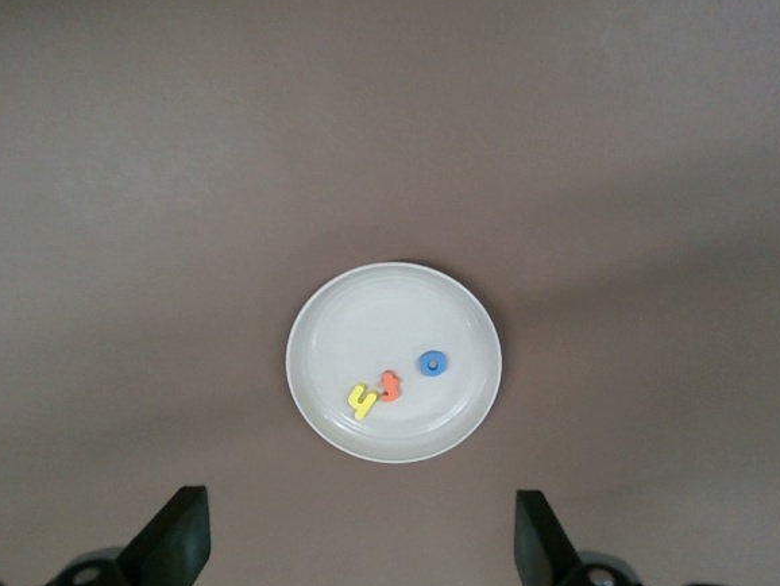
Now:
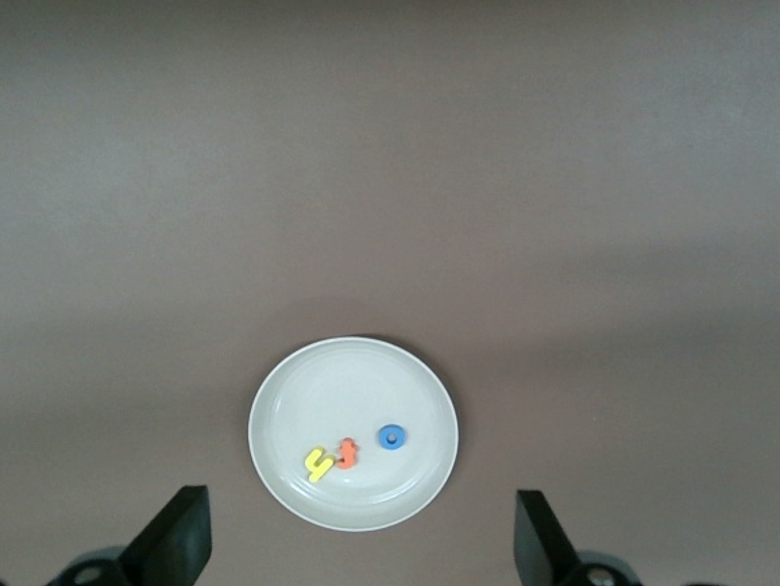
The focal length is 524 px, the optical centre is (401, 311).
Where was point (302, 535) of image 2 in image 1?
[355, 472]
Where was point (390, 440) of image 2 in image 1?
[432, 367]
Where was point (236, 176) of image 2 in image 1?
[237, 110]
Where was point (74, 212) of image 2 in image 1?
[80, 173]
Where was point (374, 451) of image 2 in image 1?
[416, 380]
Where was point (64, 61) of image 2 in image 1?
[40, 10]
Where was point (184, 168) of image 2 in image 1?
[182, 109]
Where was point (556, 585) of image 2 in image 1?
on the gripper
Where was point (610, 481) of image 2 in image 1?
[664, 383]
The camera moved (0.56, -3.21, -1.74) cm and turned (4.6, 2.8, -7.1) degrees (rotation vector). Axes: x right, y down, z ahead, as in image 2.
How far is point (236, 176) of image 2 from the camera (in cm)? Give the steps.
Same point in image 1: (237, 110)
Lens distortion: small
Corrected for the turn = (237, 110) rotated by (-4.6, -2.8, 7.1) degrees = (237, 134)
Disparity in y = 134 - 176 = -42 px
Pixels from centre = 134 - 311 = -177 px
Depth = (focal length · move down - pixels from centre · move ahead) / disparity = (524 · (-3.21) - (-177) · (-1.74)) / (-42) = (-1682.04 - 307.98) / (-42) = -1990.02 / (-42) = 47.4 cm
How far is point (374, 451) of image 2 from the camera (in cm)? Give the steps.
Same point in image 1: (416, 380)
Lens distortion: small
Corrected for the turn = (416, 380) rotated by (-4.6, -2.8, 7.1) degrees = (379, 423)
Disparity in y = 423 - 451 = -28 px
Pixels from centre = 423 - 311 = 112 px
Depth = (focal length · move down - pixels from centre · move ahead) / disparity = (524 · (-3.21) - 112 · (-1.74)) / (-28) = (-1682.04 - (-194.88)) / (-28) = -1487.16 / (-28) = 53.1 cm
